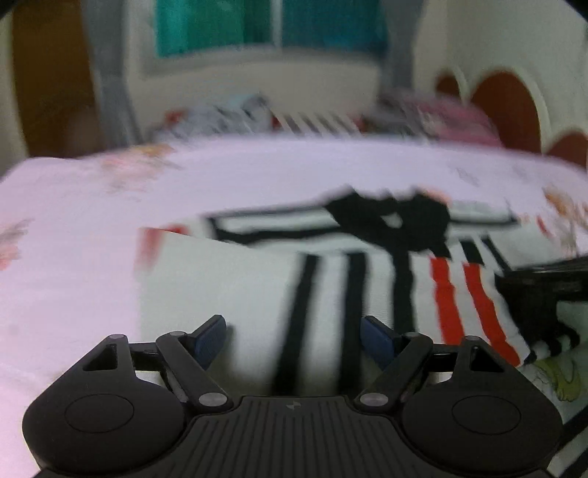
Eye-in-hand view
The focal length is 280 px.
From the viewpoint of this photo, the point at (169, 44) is 1.24 m away.
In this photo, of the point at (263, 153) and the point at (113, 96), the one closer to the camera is the point at (263, 153).
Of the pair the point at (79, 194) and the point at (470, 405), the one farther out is the point at (79, 194).
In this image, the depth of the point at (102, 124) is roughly 1.29 m.
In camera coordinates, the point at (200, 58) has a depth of 1.33 m.
